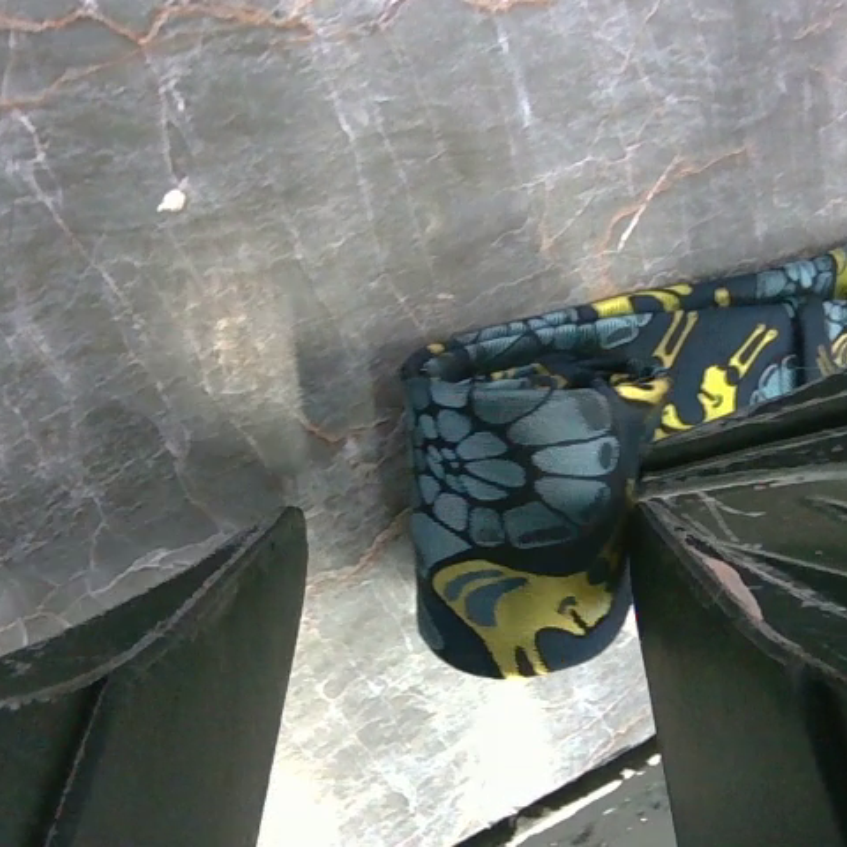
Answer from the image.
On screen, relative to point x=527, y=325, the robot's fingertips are lower.
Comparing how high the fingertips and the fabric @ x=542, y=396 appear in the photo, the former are lower.
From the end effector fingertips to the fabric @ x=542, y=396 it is 0.034 m.
